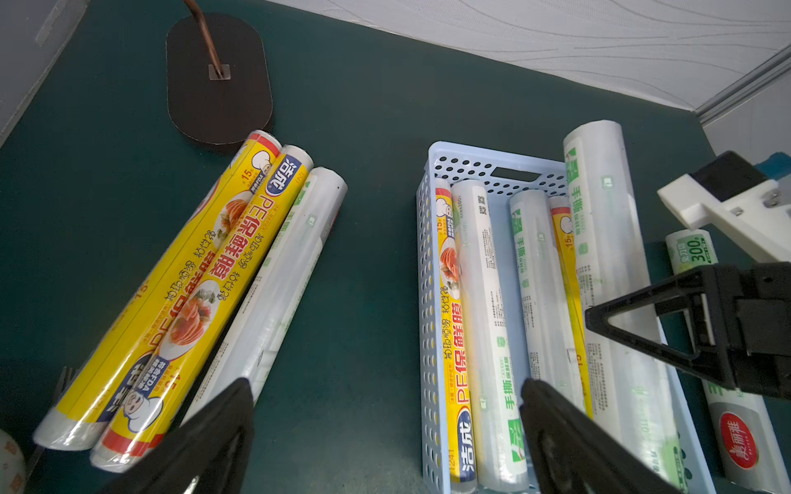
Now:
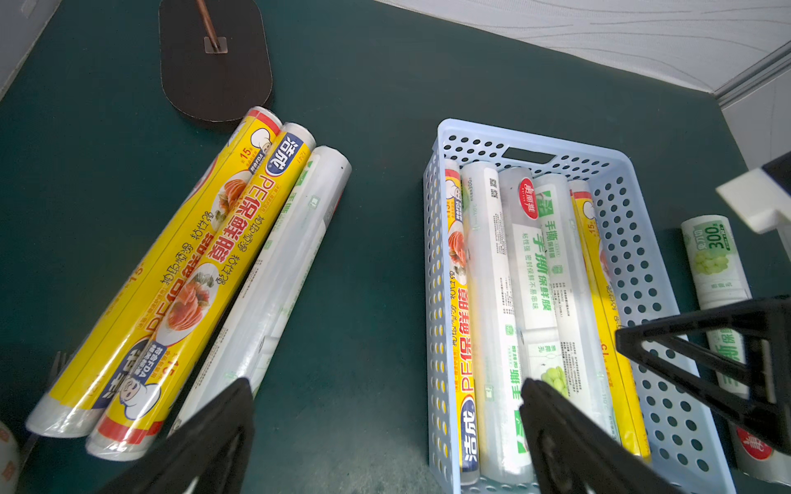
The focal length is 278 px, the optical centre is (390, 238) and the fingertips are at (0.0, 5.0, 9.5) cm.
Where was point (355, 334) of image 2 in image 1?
[351, 348]
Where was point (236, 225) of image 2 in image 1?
[237, 243]
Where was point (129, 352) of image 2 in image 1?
[133, 366]
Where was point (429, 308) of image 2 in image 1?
[422, 322]
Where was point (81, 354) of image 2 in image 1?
[87, 369]
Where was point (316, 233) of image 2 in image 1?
[313, 250]
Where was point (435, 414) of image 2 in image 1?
[427, 425]
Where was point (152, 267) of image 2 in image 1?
[156, 284]
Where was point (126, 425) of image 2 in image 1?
[129, 438]
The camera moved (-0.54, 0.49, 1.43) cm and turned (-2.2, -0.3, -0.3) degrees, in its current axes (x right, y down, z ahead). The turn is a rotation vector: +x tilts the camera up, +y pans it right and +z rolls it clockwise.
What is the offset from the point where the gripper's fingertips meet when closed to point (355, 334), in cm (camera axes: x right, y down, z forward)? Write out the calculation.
Same point in image 1: (351, 348)
Lens distortion: small
Without the rotation = (351, 348) rotated by (2.2, 0.3, 0.3) degrees = (352, 336)
Parallax in x = 352 - 355 = -3 px, too small to triangulate
Depth by eye ≈ 29.1 cm
Right of the camera ≈ -3.7 cm
Down from the camera ≈ 9.4 cm
From the fingertips = (right, down, depth) - fingertips = (-3.7, 9.4, 29.1) - (0.0, 5.0, 9.5) = (-3.7, 4.4, 19.6) cm
Is that point where the fingertips would close? no
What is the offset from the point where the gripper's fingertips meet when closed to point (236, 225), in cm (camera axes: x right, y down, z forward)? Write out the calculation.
Same point in image 1: (237, 243)
Lens distortion: small
Without the rotation = (237, 243) rotated by (2.2, 0.3, 0.3) degrees = (239, 232)
Parallax in y = 232 - 225 = 7 px, too small to triangulate
Depth by eye ≈ 26.1 cm
Right of the camera = (x - centre x) * depth / focal length = (236 - 390) * 26.1 / 278 = -14.5 cm
Down from the camera = (y - centre y) * depth / focal length = (225 - 238) * 26.1 / 278 = -1.2 cm
From the fingertips = (right, down, depth) - fingertips = (-14.5, -1.2, 26.1) - (0.0, 5.0, 9.5) = (-14.5, -6.2, 16.6) cm
Is that point where the fingertips would close? no
